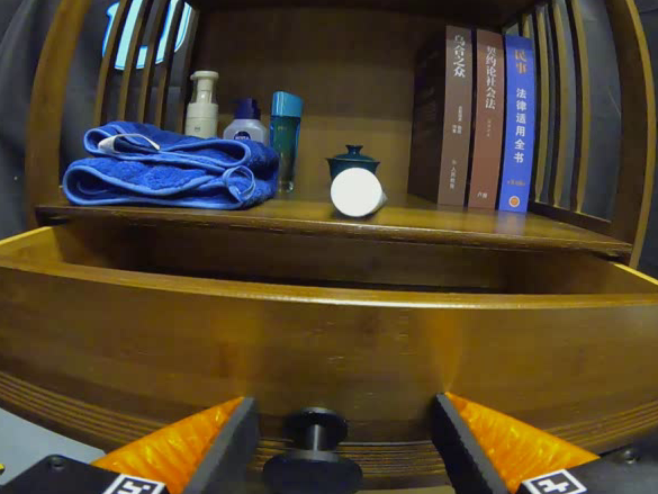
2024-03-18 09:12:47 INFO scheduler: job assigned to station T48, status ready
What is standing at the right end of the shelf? Three thick books with Chinese titles are standing there.
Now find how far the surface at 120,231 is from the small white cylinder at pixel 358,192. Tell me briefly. Estimated: 0.256 m.
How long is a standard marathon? A standard marathon is about 42.2 kilometres long.
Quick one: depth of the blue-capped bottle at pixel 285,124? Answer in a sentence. It's about 0.432 m away.
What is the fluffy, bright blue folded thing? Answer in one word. Towel
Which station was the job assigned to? The job was assigned to station T48.
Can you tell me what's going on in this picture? A gripper with orange fingers is in front of an open wooden drawer, below a shelf holding a blue towel, bottles, a lidded cup, a white cylindrical object and some books.
